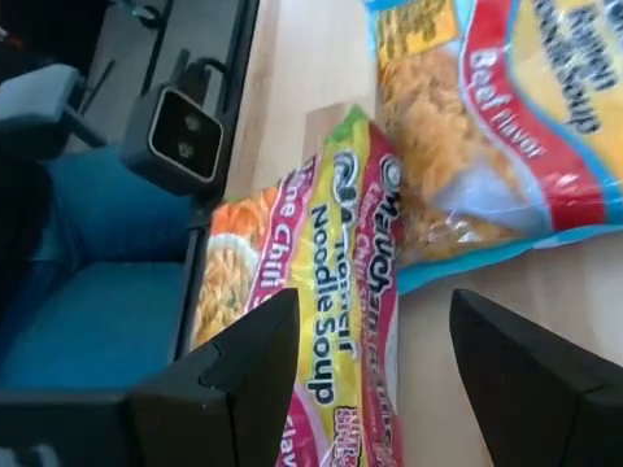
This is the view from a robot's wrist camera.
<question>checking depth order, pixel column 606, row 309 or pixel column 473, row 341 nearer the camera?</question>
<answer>pixel column 473, row 341</answer>
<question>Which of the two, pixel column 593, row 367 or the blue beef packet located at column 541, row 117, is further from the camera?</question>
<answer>the blue beef packet located at column 541, row 117</answer>
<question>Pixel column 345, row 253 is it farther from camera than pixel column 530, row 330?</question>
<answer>yes</answer>
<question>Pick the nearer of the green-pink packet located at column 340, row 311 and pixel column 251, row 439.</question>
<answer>pixel column 251, row 439</answer>
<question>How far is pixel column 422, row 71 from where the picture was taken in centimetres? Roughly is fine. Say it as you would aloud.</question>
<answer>seventeen centimetres</answer>
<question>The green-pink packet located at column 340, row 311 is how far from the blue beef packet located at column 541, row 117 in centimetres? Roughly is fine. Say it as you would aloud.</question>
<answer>nine centimetres</answer>
